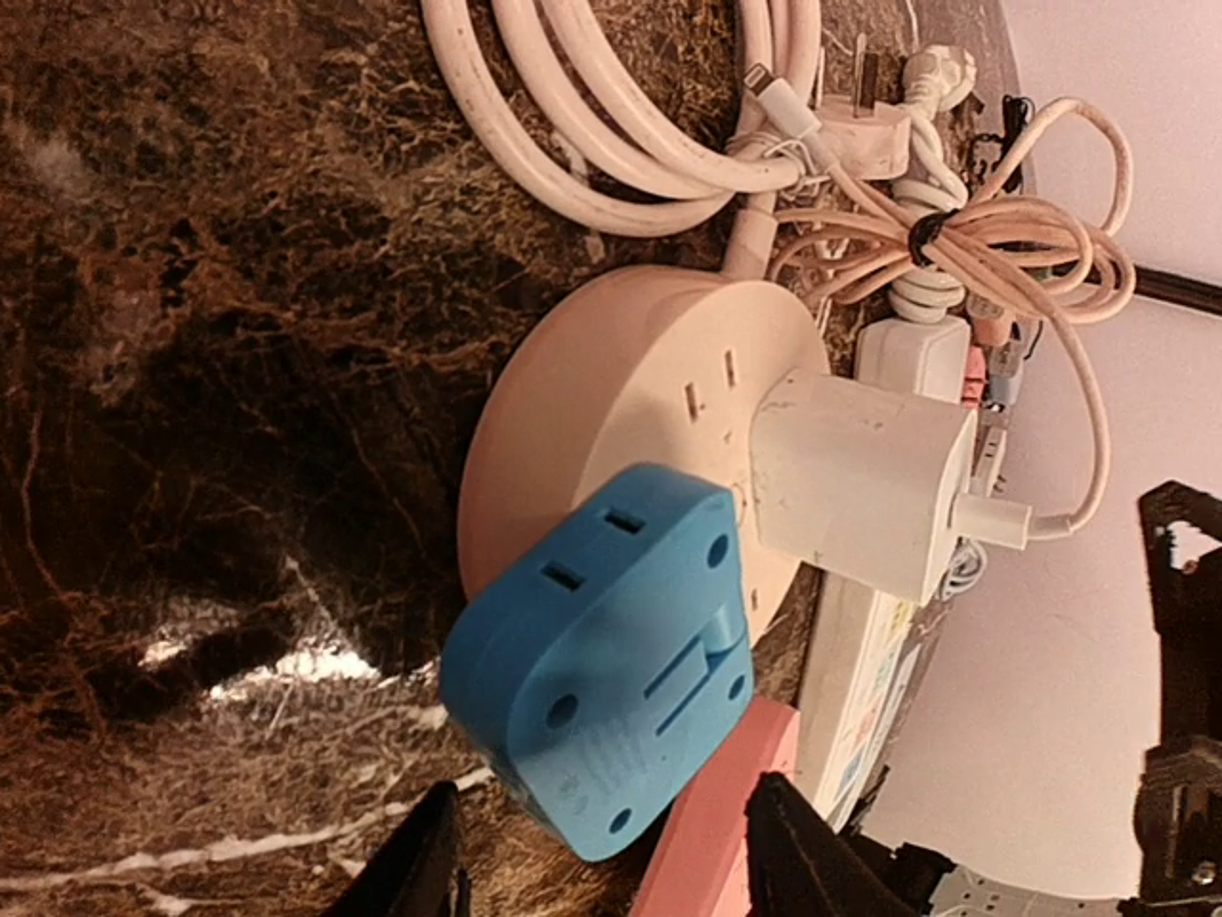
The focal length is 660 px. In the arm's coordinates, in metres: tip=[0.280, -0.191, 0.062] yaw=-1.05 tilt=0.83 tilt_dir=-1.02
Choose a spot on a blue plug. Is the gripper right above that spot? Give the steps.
Blue plug: at (602, 658)
Going straight down, the gripper lands at: (588, 792)
Gap right in the image ≈ 0.004 m
Gap up in the image ≈ 0.027 m
Image right, in the arm's axes = (cos(yaw), sin(yaw)) = (cos(-1.05), sin(-1.05)) = (0.498, -0.867)
Image up, in the arm's axes = (-sin(yaw), cos(yaw)) = (0.867, 0.498)
Move = gap right × image right + gap up × image up = 0.004 × (0.498, -0.867) + 0.027 × (0.867, 0.498) = (0.025, 0.010) m
Target = tip + move = (0.280, -0.191) + (0.025, 0.010) = (0.305, -0.181) m
Length of the move = √(0.025² + 0.010²) = 0.027 m
Lined up (within 0.02 m)? 0.027 ≥ 0.02, so no
